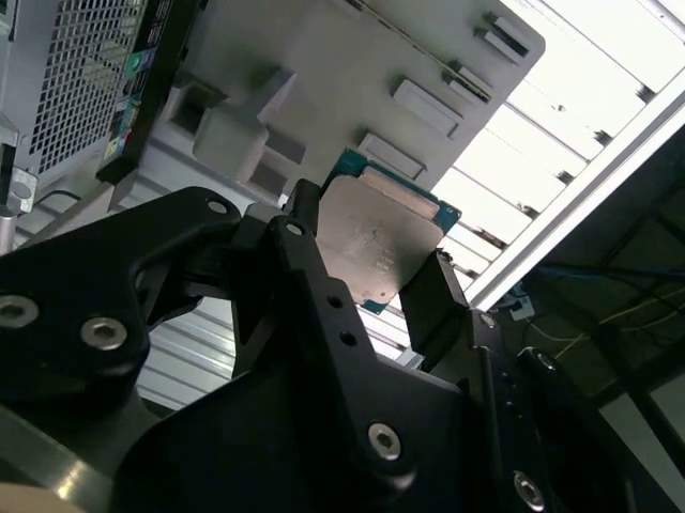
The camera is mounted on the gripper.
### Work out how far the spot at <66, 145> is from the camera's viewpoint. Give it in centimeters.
24.7 cm

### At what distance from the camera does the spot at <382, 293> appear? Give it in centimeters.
15.5 cm

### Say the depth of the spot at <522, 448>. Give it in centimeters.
7.4 cm

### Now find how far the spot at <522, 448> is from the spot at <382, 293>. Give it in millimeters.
85 mm

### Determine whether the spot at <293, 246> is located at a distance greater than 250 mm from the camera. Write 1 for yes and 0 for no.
0

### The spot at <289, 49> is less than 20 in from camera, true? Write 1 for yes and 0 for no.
1

